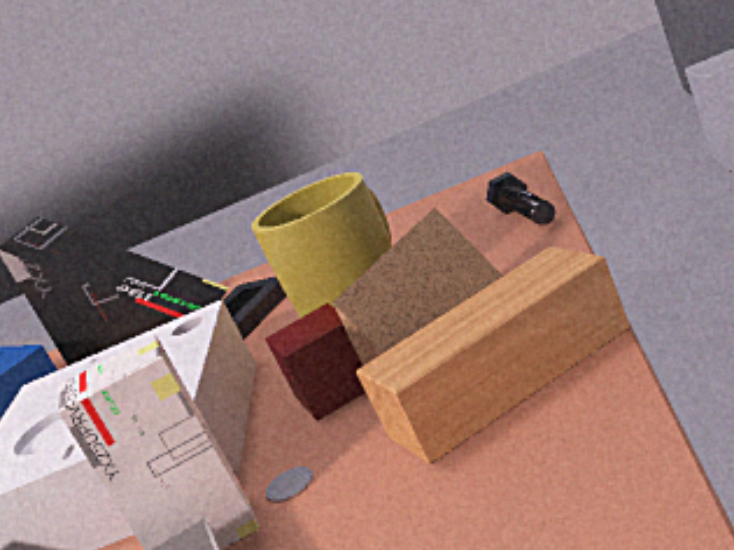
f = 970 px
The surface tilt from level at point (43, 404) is 1 degree.
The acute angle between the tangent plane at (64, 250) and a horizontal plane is 41 degrees.
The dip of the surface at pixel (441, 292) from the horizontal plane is 62 degrees.
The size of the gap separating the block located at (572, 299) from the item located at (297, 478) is 4.1 cm.
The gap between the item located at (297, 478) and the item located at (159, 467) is 0.9 cm.
